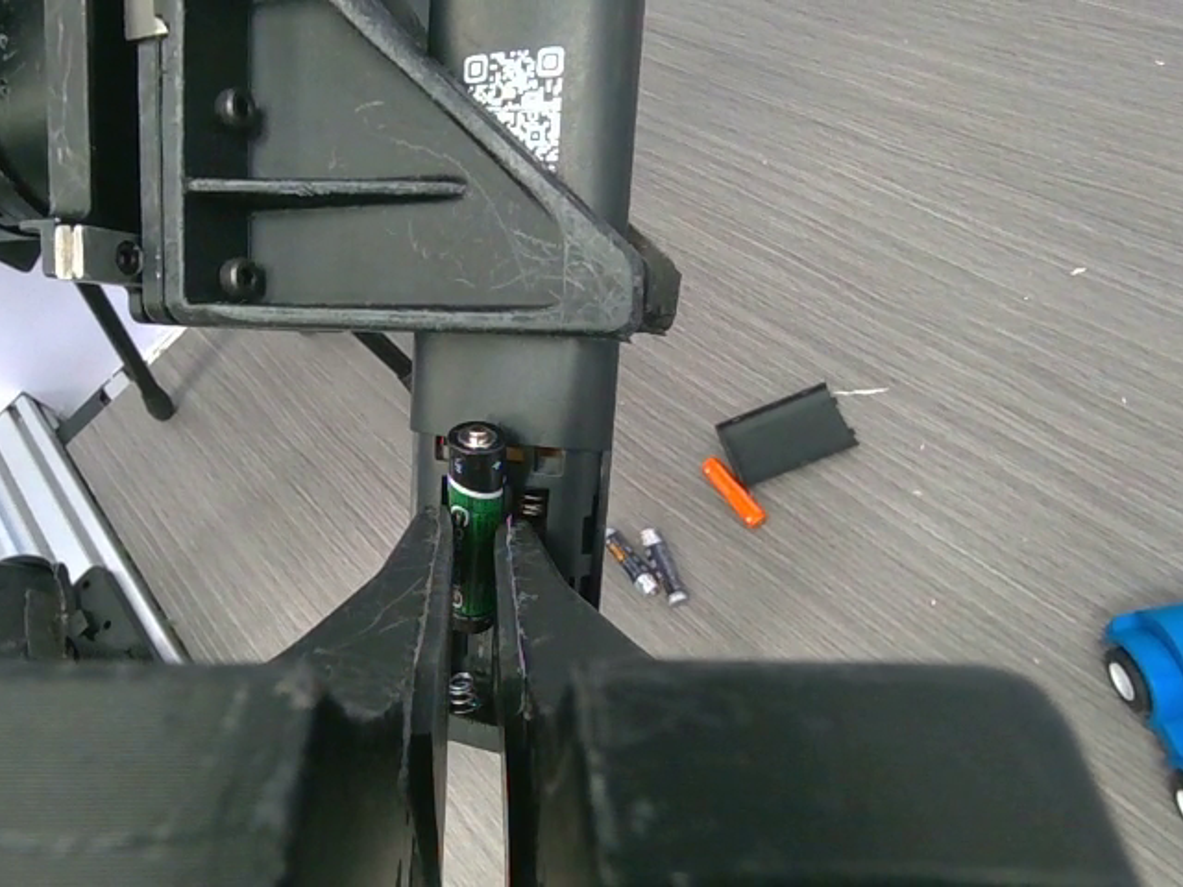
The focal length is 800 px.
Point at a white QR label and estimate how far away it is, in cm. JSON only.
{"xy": [518, 82], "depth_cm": 13.6}
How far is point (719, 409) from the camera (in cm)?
44.3
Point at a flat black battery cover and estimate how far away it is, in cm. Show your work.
Location: (786, 431)
Opposite edges: (725, 459), (842, 412)
Span in pixels = √((842 − 725)² + (459 − 412)²) = 126 px
Physical span ≈ 6.4 cm
Distance = focal length × physical span / span in pixels = 800 × 6.4 / 126 = 40.6 cm
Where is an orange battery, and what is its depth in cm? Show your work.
Location: (734, 490)
Opposite edges: (705, 459), (761, 525)
Span in pixels = √((761 − 705)² + (525 − 459)²) = 87 px
Physical span ≈ 4.4 cm
Distance = focal length × physical span / span in pixels = 800 × 4.4 / 87 = 40.5 cm
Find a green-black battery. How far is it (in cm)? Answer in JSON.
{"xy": [477, 485], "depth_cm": 13.8}
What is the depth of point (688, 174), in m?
0.524
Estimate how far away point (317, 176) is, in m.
0.144
